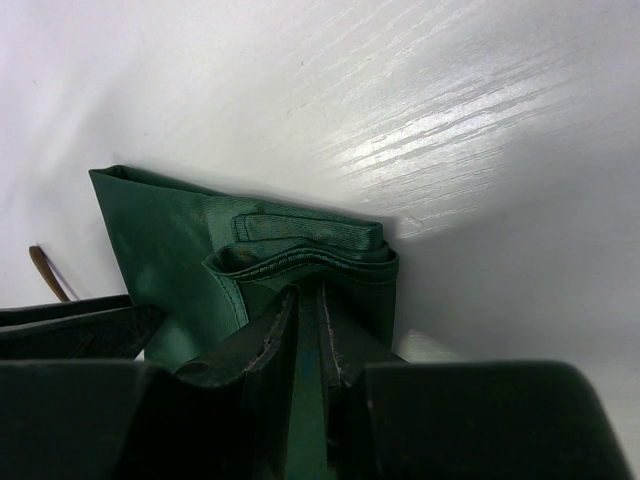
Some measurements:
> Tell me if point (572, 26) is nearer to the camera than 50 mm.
no
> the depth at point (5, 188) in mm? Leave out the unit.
332
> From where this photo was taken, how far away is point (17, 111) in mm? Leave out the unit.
262
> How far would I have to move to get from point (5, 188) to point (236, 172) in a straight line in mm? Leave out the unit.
292
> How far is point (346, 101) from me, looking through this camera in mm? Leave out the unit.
119
